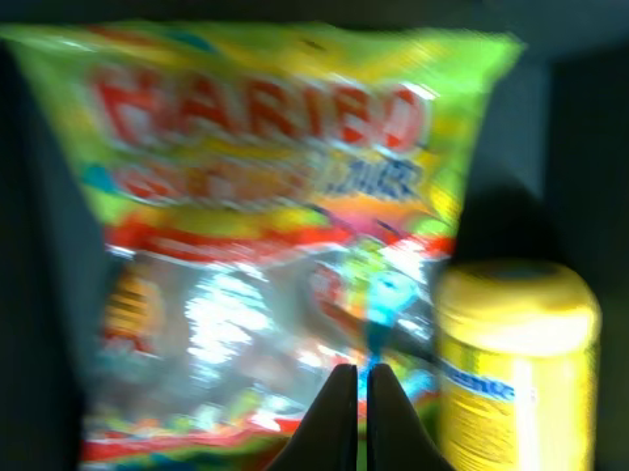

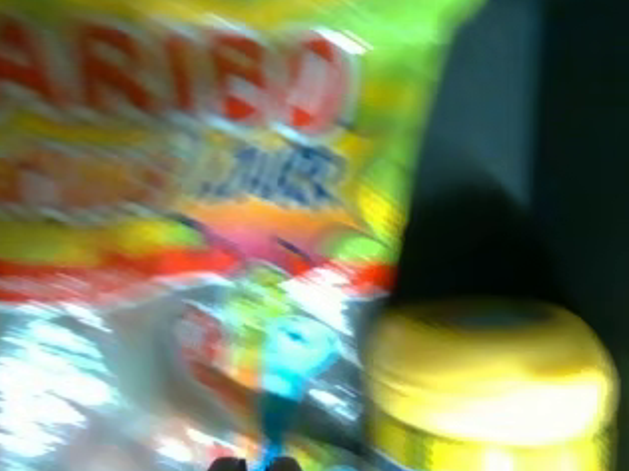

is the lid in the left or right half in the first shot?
right
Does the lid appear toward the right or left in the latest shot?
right
